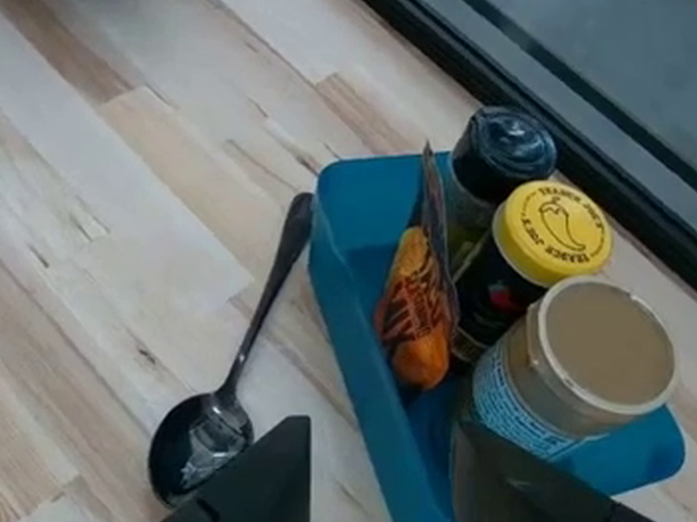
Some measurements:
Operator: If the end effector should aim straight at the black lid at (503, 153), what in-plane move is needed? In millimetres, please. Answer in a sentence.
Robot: The horizontal and vertical correction to target the black lid at (503, 153) is 69 mm to the right and 31 mm up.
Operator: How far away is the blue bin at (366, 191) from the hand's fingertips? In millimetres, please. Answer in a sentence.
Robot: The gap between the jaw tips and the blue bin at (366, 191) is about 246 mm.
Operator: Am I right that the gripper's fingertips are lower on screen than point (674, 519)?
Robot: No.
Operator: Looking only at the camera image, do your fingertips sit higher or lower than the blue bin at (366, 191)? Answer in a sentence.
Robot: In the camera image, the fingertips appear lower than the blue bin at (366, 191).
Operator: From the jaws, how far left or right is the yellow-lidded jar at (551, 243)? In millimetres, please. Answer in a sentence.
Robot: For the fingers to line up with the yellow-lidded jar at (551, 243), the hand should shift 82 mm to the right.
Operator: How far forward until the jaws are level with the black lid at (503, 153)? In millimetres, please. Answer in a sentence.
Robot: Along where the gripper points, the separation between its tips and the black lid at (503, 153) is 204 mm.
